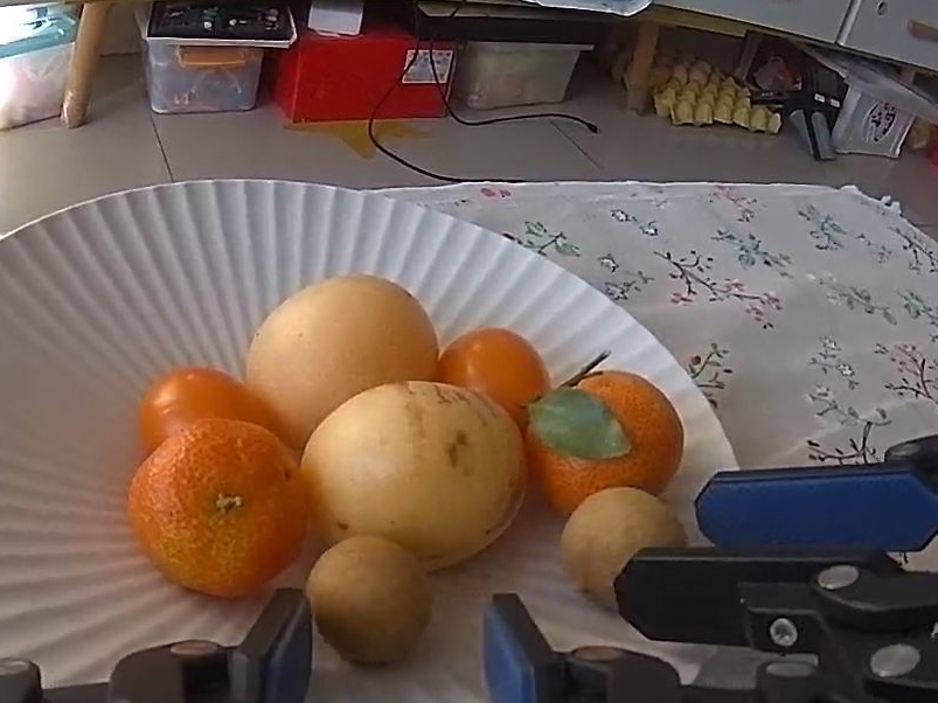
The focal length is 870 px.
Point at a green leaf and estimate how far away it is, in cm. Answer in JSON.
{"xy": [575, 423], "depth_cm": 19.3}
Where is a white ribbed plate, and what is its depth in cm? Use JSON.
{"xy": [4, 402], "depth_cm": 19.9}
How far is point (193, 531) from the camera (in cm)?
17.2
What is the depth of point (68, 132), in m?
1.003
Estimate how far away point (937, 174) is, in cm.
157.6
